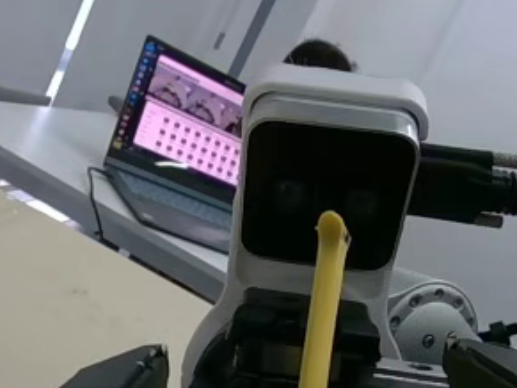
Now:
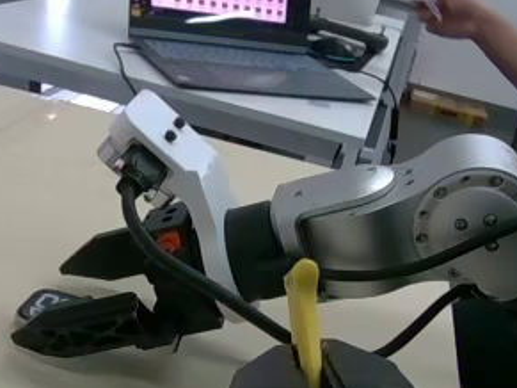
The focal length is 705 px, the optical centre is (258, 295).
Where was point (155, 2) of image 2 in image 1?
[137, 141]
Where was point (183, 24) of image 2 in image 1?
[155, 165]
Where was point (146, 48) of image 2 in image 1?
[118, 179]
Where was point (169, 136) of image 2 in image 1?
moved
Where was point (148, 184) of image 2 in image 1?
moved
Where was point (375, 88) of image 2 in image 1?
hidden
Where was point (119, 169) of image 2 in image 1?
moved
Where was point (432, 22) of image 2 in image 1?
hidden
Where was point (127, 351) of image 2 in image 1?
out of view
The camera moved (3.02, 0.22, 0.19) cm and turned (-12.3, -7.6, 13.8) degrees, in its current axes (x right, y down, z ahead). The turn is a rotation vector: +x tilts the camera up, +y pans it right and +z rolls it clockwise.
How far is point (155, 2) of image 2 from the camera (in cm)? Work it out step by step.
Same point in image 1: (137, 141)
Lens distortion: small
With the camera's turn undone = (137, 141) rotated by (12.3, 7.6, -13.8) degrees = (173, 3)
Shift in x = 173 - 155 = 18 px
Pixels from centre = 173 - 258 = -85 px
Depth = (focal length * move right - pixels from centre * move ahead) / shift = (705 * 3.02 - (-85) * 0.19) / 18 = (2129.1 - (-16.15)) / 18 = 2145.25 / 18 = 119.2 cm
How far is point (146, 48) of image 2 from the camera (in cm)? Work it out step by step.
Same point in image 1: (118, 179)
Lens distortion: small
With the camera's turn undone = (118, 179) rotated by (12.3, 7.6, -13.8) degrees = (165, 49)
Shift in x = 165 - 146 = 19 px
Pixels from centre = 165 - 258 = -93 px
Depth = (focal length * move right - pixels from centre * move ahead) / shift = (705 * 3.02 - (-93) * 0.19) / 19 = (2129.1 - (-17.67)) / 19 = 2146.77 / 19 = 113.0 cm
